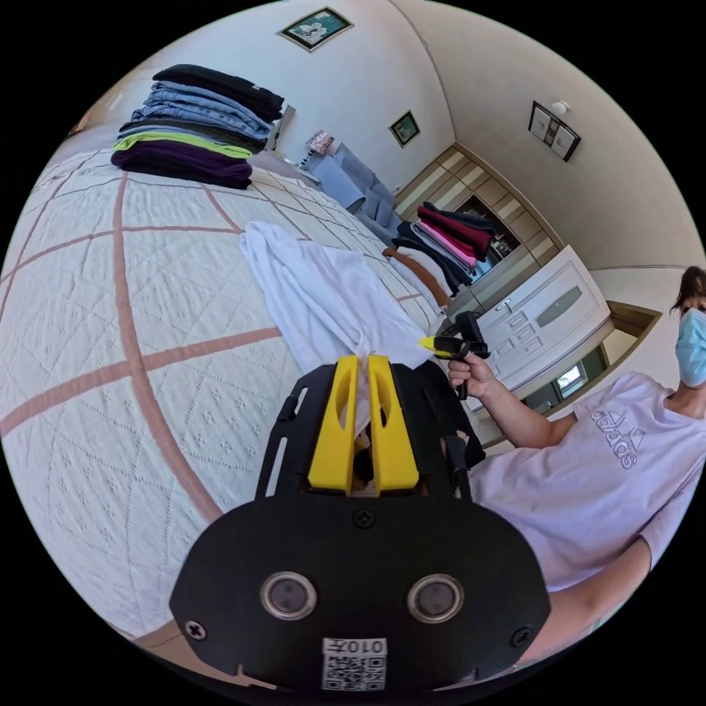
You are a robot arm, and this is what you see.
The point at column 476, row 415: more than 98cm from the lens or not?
yep
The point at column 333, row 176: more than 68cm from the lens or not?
yep
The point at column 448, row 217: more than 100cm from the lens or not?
nope
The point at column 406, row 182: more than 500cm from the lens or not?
nope
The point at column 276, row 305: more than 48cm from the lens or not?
nope
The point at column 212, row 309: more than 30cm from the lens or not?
nope
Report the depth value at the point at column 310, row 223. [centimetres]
approximately 49.6cm
